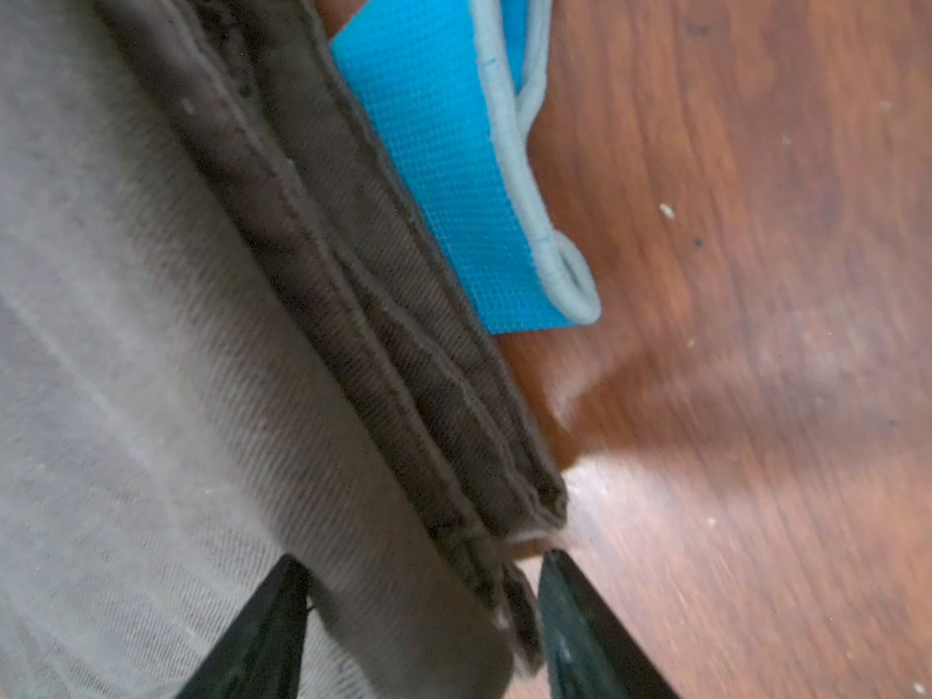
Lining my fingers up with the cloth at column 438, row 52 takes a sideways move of 3 millimeters to the right.
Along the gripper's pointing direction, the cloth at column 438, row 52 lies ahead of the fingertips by 33 millimeters.
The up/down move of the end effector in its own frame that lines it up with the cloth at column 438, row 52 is 90 millimeters up.
